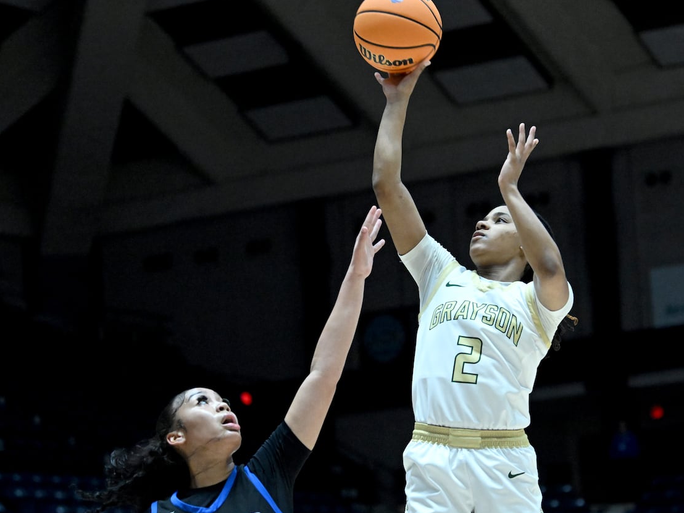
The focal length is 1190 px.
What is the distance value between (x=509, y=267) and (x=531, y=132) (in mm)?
626

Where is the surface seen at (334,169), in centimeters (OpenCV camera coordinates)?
(-14, -170, 2321)

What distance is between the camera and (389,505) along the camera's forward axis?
74.3 ft

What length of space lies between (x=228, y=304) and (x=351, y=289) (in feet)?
68.3

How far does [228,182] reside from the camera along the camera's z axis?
78.2 ft

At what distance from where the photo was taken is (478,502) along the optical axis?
4.73 m

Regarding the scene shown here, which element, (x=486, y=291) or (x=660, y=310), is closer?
(x=486, y=291)

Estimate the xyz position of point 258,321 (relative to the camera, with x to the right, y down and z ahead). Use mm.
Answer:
(-1743, 1364, 24819)

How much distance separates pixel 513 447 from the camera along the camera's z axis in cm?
487

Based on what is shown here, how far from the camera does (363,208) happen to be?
23800 mm

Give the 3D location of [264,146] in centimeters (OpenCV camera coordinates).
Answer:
(-153, -217, 2347)

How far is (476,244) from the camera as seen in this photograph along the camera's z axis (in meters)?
5.24

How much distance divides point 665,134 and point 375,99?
5.15 metres

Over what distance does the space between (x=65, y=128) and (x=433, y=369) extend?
17.6m

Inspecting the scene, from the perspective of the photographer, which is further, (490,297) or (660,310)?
(660,310)

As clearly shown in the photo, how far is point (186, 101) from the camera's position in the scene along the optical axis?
22.6m

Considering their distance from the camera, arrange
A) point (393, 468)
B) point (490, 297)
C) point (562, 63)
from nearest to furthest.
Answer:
point (490, 297)
point (562, 63)
point (393, 468)

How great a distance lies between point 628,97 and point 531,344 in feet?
53.9

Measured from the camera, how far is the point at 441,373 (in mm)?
4908

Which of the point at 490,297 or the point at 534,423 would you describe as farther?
the point at 534,423

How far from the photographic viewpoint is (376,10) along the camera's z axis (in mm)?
5409

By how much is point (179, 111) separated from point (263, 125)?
5.45 ft

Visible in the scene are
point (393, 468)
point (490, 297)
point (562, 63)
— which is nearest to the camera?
point (490, 297)
